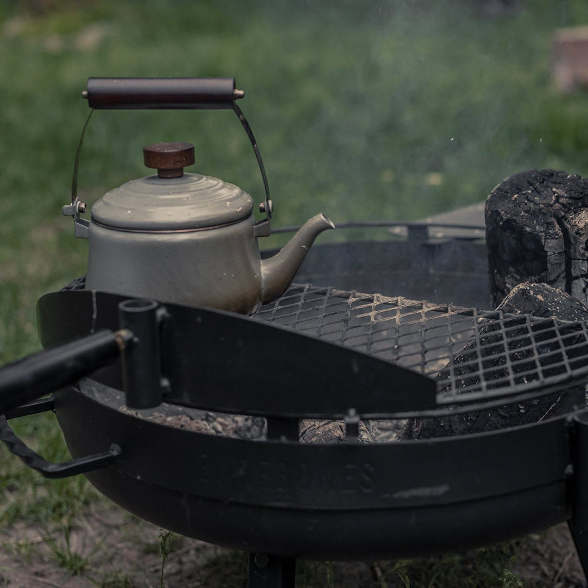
* **the teapot lid longest dimension:** 0.134 metres
* **longest side of the wooden lid knob:** 0.043 metres
* **the teapot lid distance to camera:** 1.037 metres
